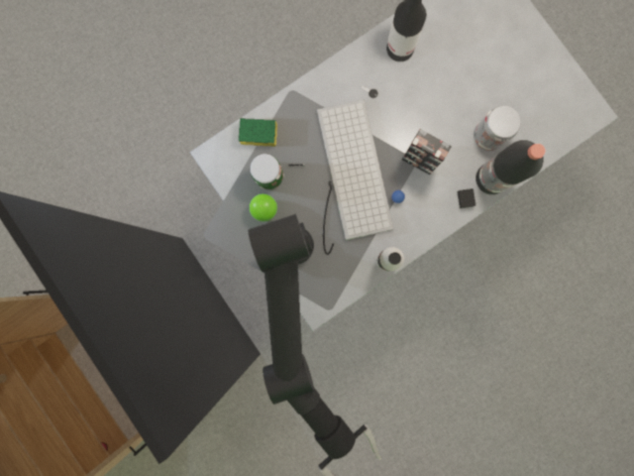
* **lens-to-jar at x=496, y=128 distance:** 1.27 m
* **estimated depth of the sponge at x=258, y=132:** 1.37 m
* **the spot at pixel x=161, y=24 depth value:** 2.35 m
* **dist the sponge at x=258, y=132 to the jar at x=496, y=128:** 0.60 m
* **distance camera to the bottle at x=390, y=259:** 1.21 m
* **the keyboard at x=355, y=170 z-depth:** 1.38 m
